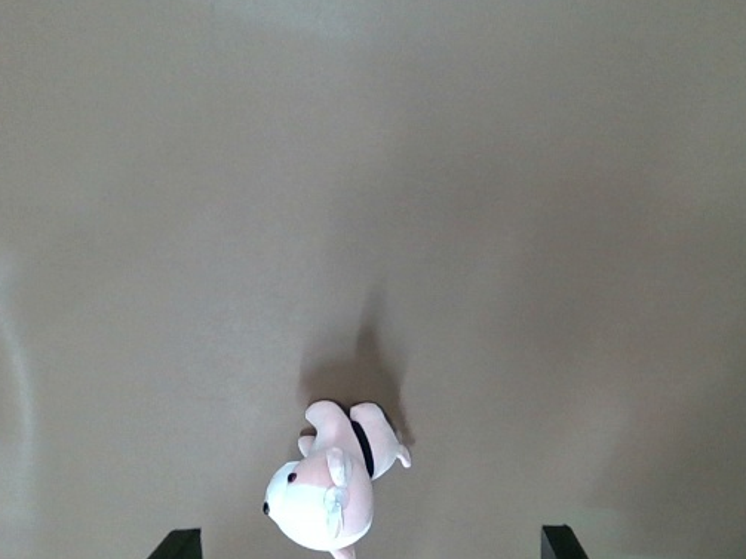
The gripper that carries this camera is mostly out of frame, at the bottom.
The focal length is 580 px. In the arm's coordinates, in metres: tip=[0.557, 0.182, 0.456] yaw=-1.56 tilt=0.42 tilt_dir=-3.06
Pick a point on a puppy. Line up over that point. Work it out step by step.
Puppy: pixel (328, 493)
Going straight down, the gripper lands at: (376, 151)
Gap right in the picture ≈ -0.060 m
Gap up in the picture ≈ -0.299 m
Picture right, in the arm's axes = (cos(yaw), sin(yaw)) = (cos(-1.56), sin(-1.56)) = (0.011, -1.000)
Picture up, in the arm's axes = (-sin(yaw), cos(yaw)) = (1.000, 0.011)
Move = gap right × picture right + gap up × picture up = -0.060 × (0.011, -1.000) + (-0.299) × (1.000, 0.011) = (-0.300, 0.057) m
New position = tip + move = (0.557, 0.182) + (-0.300, 0.057) = (0.257, 0.239) m
Length of the move = √((-0.300)² + 0.057²) = 0.305 m
Lined up to begin with (within 0.02 m)? 0.305 ≥ 0.02, so no
